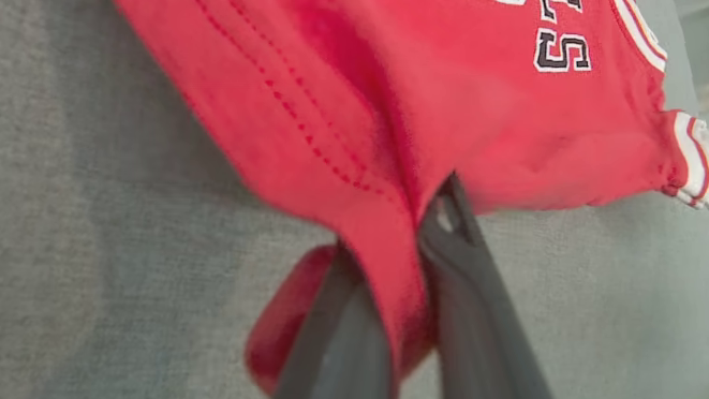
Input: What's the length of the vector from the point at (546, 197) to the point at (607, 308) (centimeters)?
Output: 12.4
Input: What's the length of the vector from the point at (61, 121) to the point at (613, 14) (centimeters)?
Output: 34.7
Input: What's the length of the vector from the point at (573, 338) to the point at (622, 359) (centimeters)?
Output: 8.1
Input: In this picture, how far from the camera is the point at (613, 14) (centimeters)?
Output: 33.8
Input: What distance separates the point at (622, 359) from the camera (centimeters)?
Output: 33.2
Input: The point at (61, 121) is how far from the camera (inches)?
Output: 4.6
